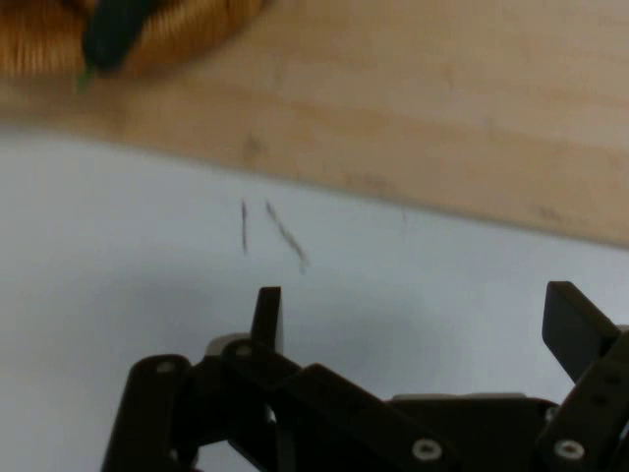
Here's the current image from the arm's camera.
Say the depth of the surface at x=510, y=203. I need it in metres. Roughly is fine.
0.32 metres.
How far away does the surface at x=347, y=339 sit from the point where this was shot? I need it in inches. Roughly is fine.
13 inches.
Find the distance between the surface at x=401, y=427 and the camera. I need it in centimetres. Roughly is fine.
10 centimetres.
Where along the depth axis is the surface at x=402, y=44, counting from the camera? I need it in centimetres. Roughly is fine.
33 centimetres.
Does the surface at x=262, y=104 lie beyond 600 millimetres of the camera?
Nope.
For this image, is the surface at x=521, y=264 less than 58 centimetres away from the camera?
Yep.
